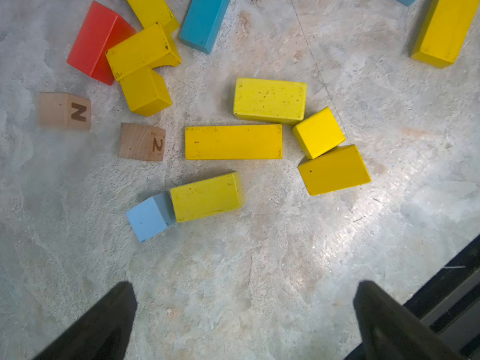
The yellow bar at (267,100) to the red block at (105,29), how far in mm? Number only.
157
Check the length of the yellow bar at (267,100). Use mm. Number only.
58
